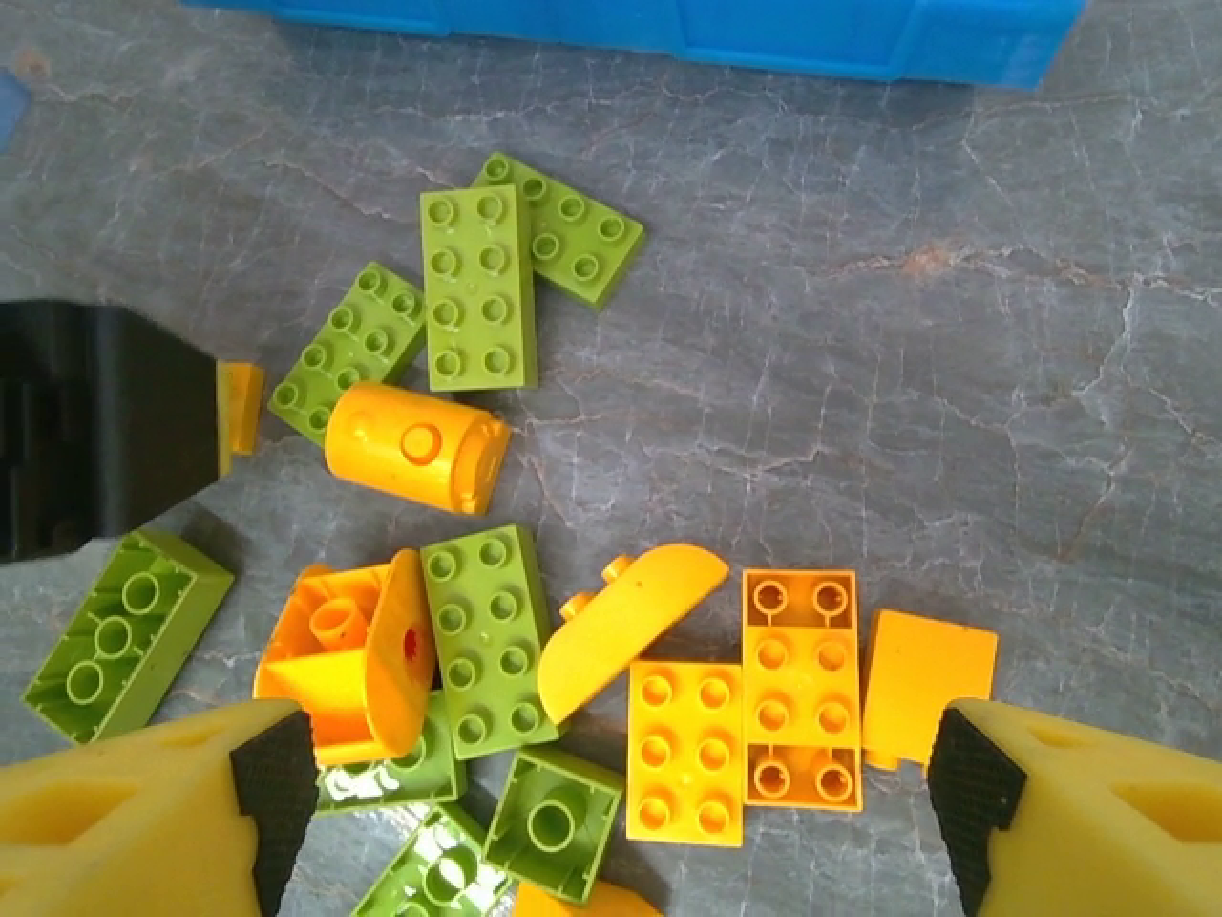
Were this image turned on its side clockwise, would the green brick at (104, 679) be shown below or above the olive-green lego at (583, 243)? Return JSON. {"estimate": "above"}
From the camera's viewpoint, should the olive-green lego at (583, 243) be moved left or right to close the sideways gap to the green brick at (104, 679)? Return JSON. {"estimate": "left"}
